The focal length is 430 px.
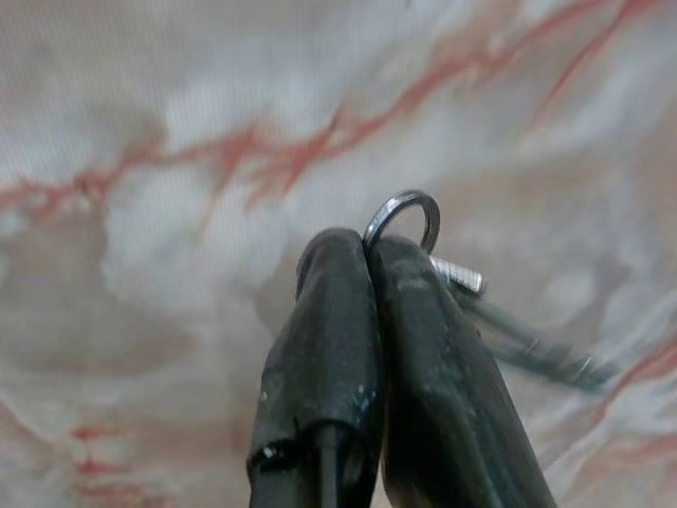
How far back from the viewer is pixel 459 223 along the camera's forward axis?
0.157 m

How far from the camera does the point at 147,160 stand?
0.123 meters

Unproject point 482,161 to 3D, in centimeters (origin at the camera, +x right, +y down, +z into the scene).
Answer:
(5.0, -2.8, 14.7)

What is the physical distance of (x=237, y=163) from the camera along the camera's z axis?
0.130 m

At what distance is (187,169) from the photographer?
12.7 cm

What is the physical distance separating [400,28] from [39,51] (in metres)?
0.092

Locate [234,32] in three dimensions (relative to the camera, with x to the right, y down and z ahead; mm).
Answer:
(-26, -54, 110)

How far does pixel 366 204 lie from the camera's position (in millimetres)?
146

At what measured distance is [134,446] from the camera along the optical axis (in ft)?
0.608

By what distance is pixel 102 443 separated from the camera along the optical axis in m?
0.181

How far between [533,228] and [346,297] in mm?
124

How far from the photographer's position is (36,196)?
123 millimetres

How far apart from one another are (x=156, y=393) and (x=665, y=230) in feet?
0.720

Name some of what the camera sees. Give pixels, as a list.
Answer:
- key ring [408,217]

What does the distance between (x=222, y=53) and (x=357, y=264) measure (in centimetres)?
7.1

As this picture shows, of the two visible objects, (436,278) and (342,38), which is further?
(342,38)

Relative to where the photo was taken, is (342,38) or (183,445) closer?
(342,38)

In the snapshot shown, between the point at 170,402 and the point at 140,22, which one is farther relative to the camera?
the point at 170,402
